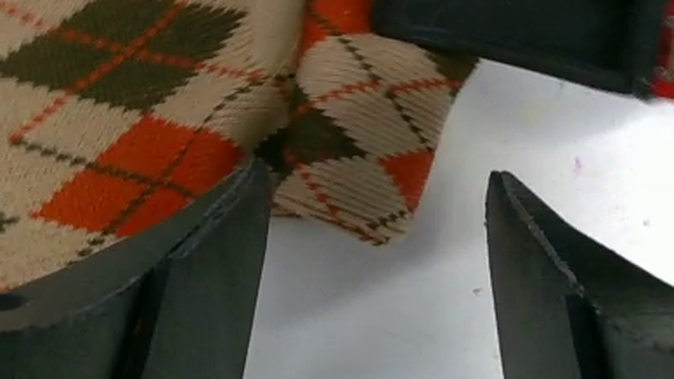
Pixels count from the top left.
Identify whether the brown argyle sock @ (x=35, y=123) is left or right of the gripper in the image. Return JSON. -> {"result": "left"}
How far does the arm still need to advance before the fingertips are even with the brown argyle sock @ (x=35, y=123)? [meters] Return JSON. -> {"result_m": 0.024}
